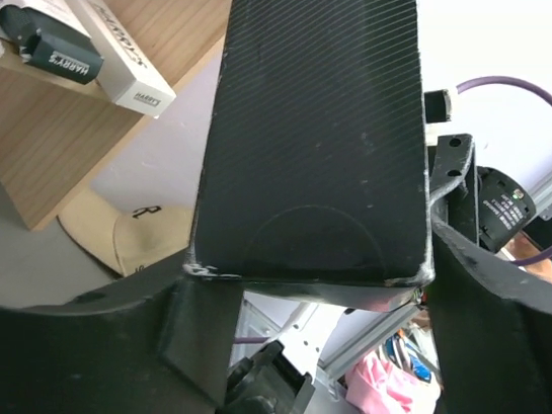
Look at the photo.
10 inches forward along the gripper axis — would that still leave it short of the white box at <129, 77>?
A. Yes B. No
B
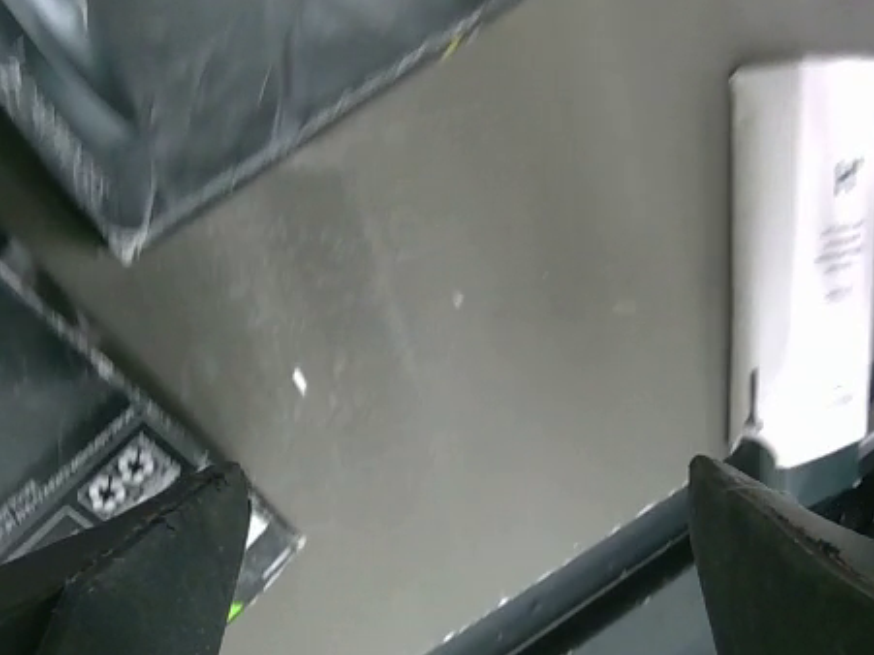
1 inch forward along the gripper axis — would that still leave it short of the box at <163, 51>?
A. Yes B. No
A
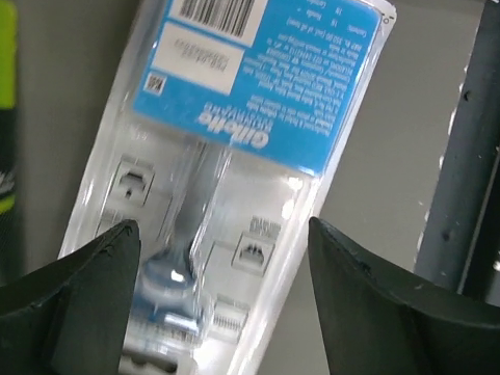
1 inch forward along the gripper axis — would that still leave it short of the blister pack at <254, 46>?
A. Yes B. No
A
